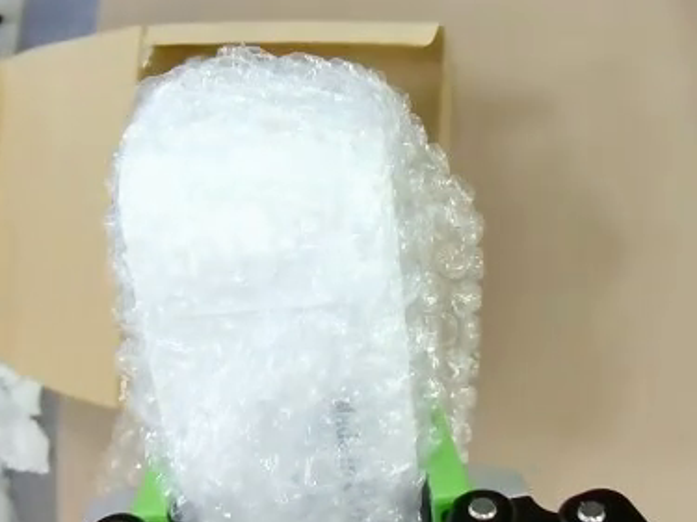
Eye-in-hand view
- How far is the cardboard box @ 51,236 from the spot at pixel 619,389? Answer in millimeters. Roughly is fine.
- 395 mm
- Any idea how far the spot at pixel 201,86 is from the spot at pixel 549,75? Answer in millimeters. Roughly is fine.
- 361 mm
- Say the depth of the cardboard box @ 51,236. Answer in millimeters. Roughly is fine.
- 419 mm
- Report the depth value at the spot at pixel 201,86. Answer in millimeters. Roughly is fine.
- 117 mm
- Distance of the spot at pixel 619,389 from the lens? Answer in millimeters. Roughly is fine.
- 430 mm
